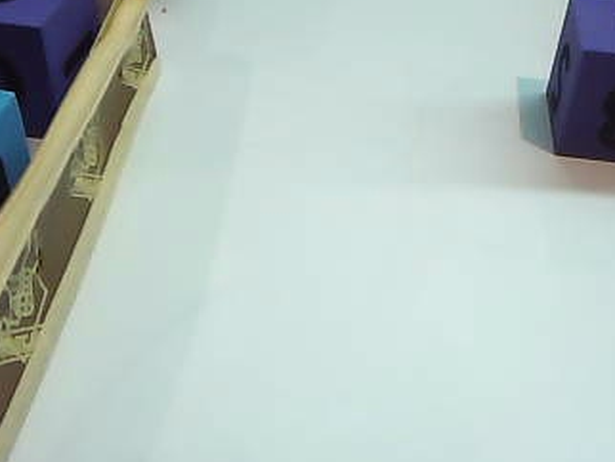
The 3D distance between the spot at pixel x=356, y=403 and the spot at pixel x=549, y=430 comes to 0.06 m.
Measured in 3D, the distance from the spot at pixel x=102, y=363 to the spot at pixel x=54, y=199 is 0.05 m.
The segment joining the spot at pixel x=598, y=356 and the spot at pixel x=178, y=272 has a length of 0.14 m.
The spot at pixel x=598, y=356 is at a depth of 0.27 m.
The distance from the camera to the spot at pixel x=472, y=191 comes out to 0.33 m.
